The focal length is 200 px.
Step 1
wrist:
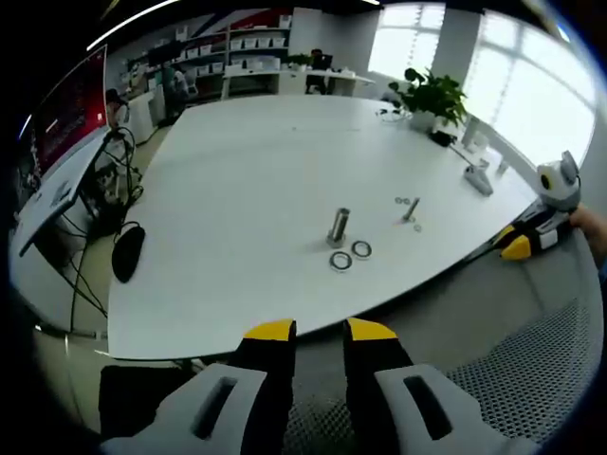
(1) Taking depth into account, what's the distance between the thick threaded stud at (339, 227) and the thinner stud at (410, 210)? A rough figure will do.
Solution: approximately 186 millimeters
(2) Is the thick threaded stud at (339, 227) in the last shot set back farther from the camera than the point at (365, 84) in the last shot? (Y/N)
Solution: N
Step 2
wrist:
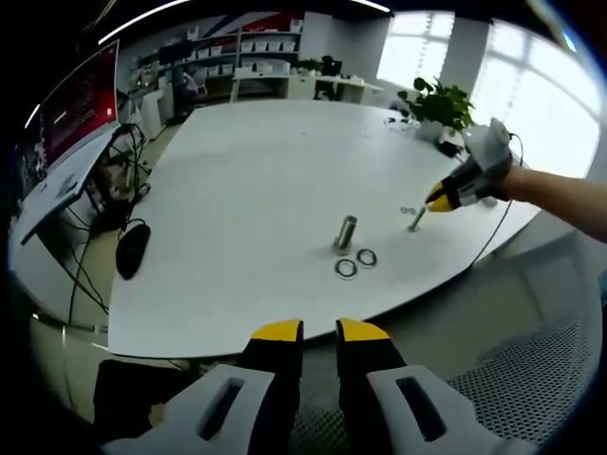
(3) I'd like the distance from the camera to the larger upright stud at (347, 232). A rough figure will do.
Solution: approximately 295 millimeters
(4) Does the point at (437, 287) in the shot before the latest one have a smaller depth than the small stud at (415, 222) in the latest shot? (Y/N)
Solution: Y
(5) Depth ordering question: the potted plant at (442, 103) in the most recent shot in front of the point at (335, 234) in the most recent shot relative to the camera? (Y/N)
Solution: N
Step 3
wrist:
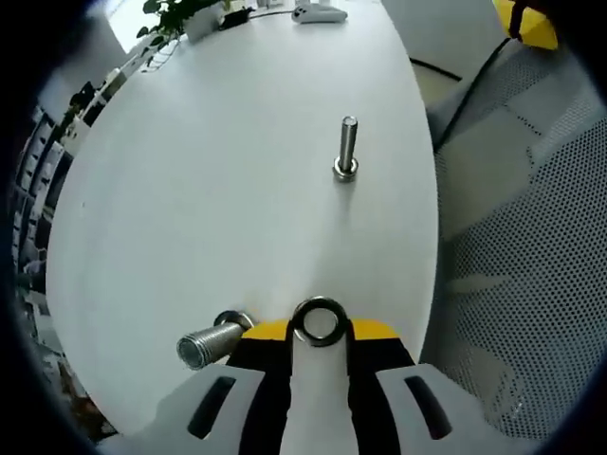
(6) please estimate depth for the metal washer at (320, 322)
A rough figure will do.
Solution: approximately 139 millimeters
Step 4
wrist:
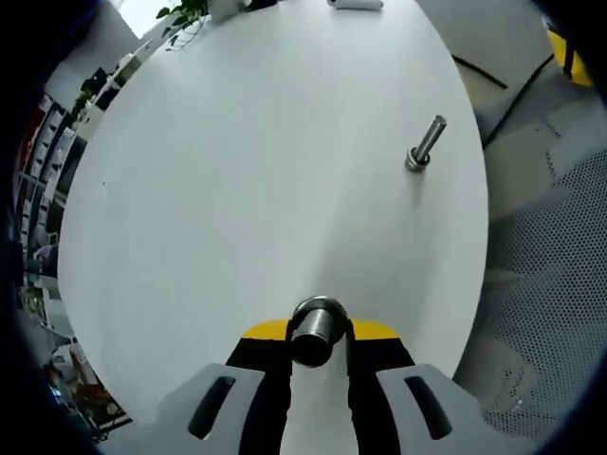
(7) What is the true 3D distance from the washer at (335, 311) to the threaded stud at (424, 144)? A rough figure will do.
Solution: approximately 137 millimeters
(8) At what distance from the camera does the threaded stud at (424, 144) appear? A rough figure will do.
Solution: approximately 125 millimeters
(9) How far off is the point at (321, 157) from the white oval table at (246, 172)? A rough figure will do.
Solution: approximately 72 millimeters
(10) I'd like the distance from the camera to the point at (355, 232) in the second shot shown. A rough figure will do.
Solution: approximately 362 millimeters
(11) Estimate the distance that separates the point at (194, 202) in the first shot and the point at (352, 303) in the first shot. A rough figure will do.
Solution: approximately 349 millimeters
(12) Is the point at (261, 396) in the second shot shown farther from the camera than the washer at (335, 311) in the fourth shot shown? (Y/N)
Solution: N
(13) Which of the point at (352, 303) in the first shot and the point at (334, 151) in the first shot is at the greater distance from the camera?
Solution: the point at (334, 151) in the first shot
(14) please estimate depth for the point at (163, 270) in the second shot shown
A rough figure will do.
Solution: approximately 257 millimeters
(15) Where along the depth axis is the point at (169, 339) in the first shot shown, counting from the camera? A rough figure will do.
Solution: approximately 192 millimeters
